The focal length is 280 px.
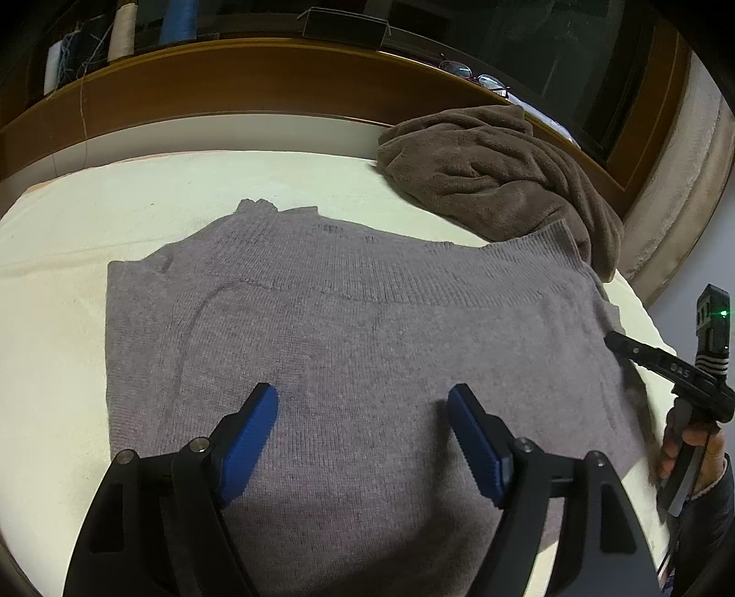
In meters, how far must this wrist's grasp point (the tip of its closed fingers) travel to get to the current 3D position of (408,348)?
0.03

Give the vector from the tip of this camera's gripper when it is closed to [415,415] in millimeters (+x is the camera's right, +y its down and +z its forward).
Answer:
(24, 11, -13)

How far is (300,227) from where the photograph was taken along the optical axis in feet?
0.61

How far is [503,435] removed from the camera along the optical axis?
76 mm

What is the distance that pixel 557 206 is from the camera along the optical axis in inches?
9.33

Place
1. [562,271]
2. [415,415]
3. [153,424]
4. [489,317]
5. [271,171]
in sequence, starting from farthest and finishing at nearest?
1. [271,171]
2. [562,271]
3. [489,317]
4. [415,415]
5. [153,424]

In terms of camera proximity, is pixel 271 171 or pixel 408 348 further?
pixel 271 171

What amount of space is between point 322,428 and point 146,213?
0.770ft

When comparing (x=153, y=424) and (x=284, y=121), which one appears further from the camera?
(x=284, y=121)

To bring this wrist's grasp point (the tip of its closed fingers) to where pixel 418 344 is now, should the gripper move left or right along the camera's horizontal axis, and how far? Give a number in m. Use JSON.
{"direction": "right", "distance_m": 0.030}

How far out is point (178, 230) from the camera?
0.18 m

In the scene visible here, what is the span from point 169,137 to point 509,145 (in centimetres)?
42.5

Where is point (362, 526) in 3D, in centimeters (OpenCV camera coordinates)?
(0.1, 8.0, 8.3)

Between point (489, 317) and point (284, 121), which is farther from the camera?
point (284, 121)

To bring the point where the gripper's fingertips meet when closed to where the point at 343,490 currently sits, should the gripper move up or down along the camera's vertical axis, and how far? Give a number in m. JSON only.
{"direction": "down", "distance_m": 0.032}

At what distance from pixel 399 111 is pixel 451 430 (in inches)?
14.93

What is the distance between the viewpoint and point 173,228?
18.1 centimetres

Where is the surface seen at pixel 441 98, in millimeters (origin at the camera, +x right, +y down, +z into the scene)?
(111, -294, 296)

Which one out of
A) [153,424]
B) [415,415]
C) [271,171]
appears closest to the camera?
[153,424]

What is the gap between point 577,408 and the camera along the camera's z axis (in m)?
0.14

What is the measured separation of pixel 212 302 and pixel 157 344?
0.04m

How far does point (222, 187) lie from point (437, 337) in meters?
0.24

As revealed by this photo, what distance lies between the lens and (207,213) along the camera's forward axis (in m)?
0.20

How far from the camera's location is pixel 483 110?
28.3cm

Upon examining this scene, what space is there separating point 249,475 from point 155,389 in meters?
0.06

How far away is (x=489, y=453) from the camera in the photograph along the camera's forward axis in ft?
0.23

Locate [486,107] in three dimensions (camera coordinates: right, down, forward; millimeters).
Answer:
(174, -283, 287)
